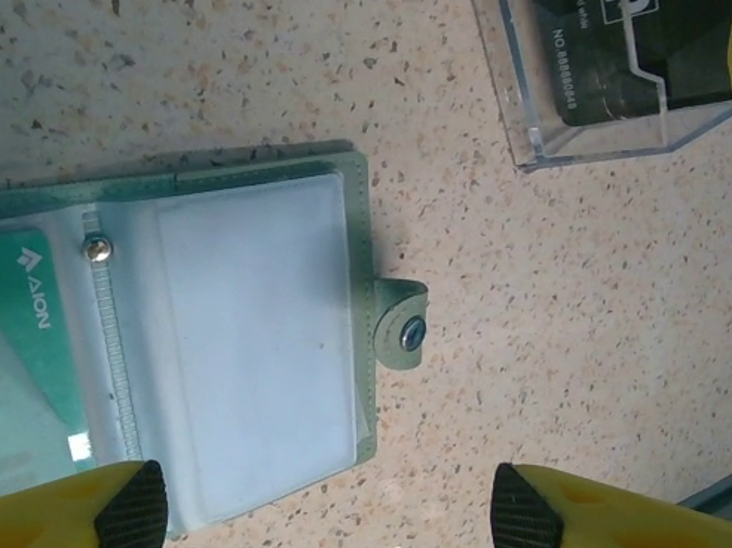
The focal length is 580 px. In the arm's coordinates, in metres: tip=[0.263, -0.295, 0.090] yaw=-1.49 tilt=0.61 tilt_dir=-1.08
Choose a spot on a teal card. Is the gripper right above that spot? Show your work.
Teal card: at (9, 312)
Going straight down, the gripper lands at: (187, 360)
Gap right in the picture ≈ -0.039 m
Gap up in the picture ≈ 0.019 m
Picture right, in the arm's axes = (cos(yaw), sin(yaw)) = (cos(-1.49), sin(-1.49)) = (0.081, -0.997)
Picture up, in the arm's axes = (-sin(yaw), cos(yaw)) = (0.997, 0.081)
Move = gap right * picture right + gap up * picture up = -0.039 * (0.081, -0.997) + 0.019 * (0.997, 0.081) = (0.016, 0.040) m
New position = tip + move = (0.263, -0.295) + (0.016, 0.040) = (0.279, -0.255) m
Length of the move = sqrt(0.016^2 + 0.040^2) = 0.043 m
Lined up (within 0.02 m)? 0.043 >= 0.02, so no
